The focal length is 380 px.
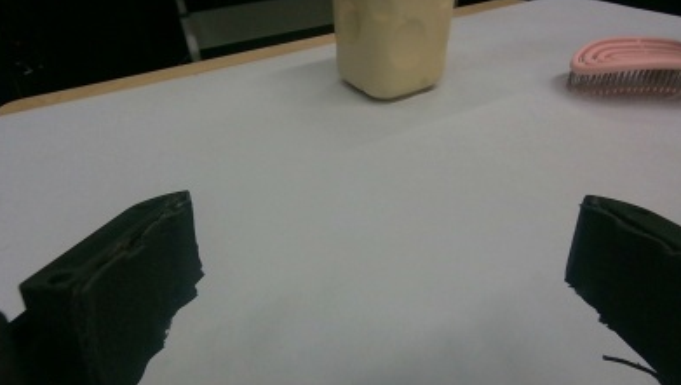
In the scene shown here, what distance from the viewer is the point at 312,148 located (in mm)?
282

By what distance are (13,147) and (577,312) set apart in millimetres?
402

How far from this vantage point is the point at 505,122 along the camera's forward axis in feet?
0.99

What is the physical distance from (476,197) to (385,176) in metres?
0.06

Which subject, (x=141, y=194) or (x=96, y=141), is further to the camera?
(x=96, y=141)

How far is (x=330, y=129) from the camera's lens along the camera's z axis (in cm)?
30.4

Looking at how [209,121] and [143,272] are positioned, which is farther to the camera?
[209,121]

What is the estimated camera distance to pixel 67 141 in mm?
306

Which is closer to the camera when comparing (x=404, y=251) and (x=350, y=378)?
(x=350, y=378)

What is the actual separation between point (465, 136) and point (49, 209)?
0.947 feet

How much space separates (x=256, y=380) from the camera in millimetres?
152

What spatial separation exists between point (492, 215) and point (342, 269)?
0.313 ft

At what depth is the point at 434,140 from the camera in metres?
0.28

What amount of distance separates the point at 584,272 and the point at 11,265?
0.862 feet

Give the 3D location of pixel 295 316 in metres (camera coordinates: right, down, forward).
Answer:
(-0.021, 0.057, 0.174)

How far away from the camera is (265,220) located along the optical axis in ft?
0.74

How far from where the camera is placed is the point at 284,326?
170 mm

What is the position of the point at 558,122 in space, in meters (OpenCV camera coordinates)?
(0.175, -0.056, 0.299)

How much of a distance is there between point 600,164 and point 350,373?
0.22m

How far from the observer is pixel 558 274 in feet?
0.61

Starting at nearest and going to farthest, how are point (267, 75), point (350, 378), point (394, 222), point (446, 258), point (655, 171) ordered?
point (350, 378)
point (446, 258)
point (394, 222)
point (655, 171)
point (267, 75)

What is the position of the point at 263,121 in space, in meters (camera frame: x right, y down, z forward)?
(-0.065, -0.060, 0.321)

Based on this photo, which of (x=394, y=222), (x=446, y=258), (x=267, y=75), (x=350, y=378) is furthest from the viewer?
(x=267, y=75)
